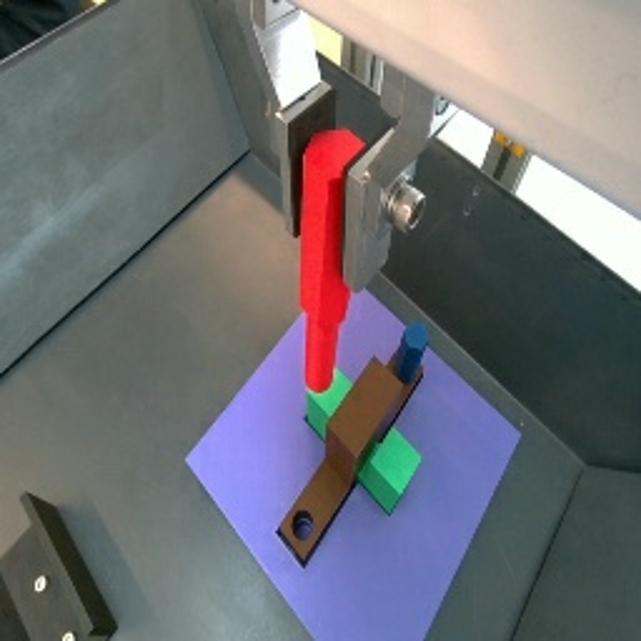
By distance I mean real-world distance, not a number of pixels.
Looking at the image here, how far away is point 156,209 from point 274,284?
184 mm

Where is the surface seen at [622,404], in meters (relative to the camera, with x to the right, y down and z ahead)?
(0.290, 0.059, 0.363)

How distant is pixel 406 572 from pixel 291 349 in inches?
7.52

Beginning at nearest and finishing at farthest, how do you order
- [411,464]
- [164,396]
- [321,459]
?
[411,464] → [321,459] → [164,396]

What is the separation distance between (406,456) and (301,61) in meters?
0.250

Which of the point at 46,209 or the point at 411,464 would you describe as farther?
the point at 46,209

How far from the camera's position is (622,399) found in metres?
0.361

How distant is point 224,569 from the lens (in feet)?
1.248

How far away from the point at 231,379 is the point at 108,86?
1.076 feet

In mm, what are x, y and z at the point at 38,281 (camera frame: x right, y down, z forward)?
(-332, -35, 467)

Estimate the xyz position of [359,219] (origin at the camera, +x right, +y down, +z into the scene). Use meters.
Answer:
(0.014, -0.024, 0.122)

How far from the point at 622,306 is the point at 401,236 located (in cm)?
22.9

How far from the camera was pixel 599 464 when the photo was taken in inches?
16.11

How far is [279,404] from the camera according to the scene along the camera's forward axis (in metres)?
0.390

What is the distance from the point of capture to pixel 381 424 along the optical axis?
315 millimetres

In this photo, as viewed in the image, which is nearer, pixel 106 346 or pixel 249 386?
pixel 249 386

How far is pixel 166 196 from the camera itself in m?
0.539

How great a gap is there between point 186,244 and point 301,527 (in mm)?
324

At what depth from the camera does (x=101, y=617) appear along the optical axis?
0.344 metres

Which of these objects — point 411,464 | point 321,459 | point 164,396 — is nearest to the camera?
point 411,464

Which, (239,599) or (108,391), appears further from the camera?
(108,391)

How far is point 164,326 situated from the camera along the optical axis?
48.4 centimetres

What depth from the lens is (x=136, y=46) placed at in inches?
20.24
